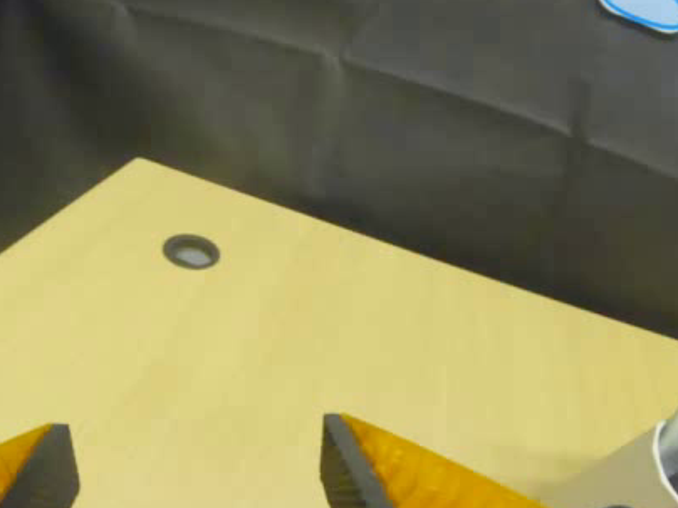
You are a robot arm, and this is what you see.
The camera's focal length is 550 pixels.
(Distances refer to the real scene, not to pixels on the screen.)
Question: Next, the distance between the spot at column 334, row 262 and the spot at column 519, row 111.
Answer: 367 millimetres.

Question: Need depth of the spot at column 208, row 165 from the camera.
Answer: 850 millimetres.

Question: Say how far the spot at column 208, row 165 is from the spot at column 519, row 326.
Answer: 561 millimetres.

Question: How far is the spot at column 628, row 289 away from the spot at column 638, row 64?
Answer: 391 millimetres.

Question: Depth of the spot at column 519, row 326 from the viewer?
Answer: 644 millimetres.

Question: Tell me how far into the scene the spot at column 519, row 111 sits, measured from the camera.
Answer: 716 millimetres.

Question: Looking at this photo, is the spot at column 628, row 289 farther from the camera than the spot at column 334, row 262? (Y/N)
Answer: Y.

